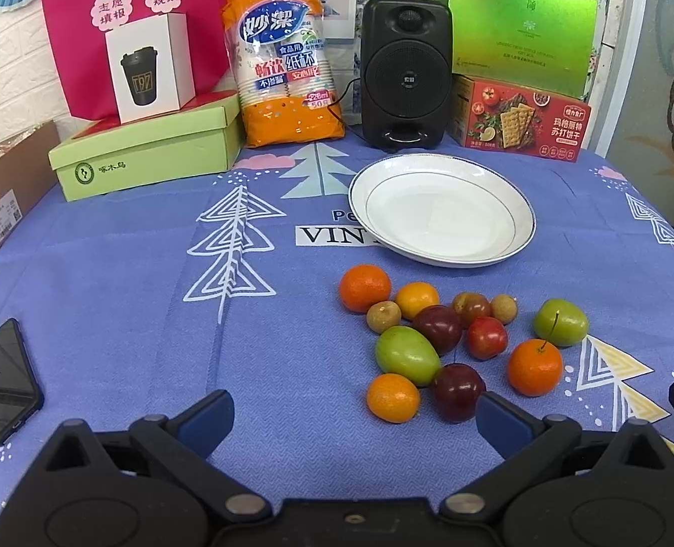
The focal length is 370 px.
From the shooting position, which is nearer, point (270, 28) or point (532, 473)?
point (532, 473)

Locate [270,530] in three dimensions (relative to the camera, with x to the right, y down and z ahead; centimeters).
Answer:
(-1.2, 4.2, 5.0)

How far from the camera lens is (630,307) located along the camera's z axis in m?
0.287

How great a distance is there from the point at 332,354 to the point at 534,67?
547 mm

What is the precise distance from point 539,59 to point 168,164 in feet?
1.894

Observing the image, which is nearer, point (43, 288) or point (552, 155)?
point (43, 288)

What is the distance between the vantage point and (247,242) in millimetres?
359

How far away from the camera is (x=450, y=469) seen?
0.631ft

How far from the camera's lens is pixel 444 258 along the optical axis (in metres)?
0.308

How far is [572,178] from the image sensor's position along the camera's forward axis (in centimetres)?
47.0

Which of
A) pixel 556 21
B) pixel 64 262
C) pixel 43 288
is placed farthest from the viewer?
pixel 556 21

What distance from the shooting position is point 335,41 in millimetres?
509

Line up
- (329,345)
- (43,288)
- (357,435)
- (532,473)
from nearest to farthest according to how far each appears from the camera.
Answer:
(532,473) < (357,435) < (329,345) < (43,288)

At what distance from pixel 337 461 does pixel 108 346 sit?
0.678 ft

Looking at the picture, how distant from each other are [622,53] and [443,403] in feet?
2.481

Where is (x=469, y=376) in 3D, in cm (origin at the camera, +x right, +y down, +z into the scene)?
(8.0, 6.2, 21.0)

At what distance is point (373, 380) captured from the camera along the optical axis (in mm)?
226

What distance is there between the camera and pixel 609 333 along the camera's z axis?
263 mm

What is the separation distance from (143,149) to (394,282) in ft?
1.220

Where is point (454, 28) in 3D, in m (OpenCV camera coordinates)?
(0.165, -0.365, 0.441)

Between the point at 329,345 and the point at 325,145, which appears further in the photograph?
the point at 325,145

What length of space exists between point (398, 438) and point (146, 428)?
168 millimetres

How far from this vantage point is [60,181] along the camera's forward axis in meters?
0.430
